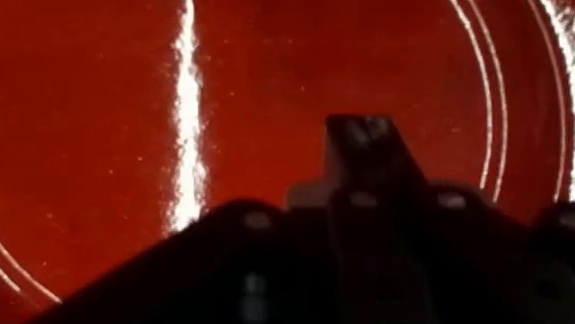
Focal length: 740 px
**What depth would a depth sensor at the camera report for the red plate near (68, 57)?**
Approximately 7.9 in

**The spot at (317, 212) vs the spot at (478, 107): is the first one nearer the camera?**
Yes

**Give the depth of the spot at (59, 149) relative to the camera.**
Approximately 8.4 in

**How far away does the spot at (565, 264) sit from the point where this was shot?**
Approximately 4.2 in

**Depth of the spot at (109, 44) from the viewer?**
Approximately 7.8 in

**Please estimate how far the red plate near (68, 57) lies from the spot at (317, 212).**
Approximately 4.0 in

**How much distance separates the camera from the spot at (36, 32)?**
Approximately 7.8 in

